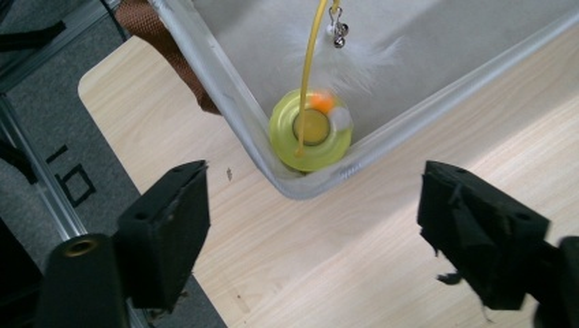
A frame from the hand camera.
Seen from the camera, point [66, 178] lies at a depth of 42.5 inches.
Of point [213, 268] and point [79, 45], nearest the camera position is point [213, 268].
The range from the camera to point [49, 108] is 42.9 inches.
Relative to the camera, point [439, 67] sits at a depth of 13.3 inches.
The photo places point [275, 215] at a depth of 14.3 inches.
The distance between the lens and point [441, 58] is 13.3 inches.
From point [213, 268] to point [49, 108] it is 44.2 inches.
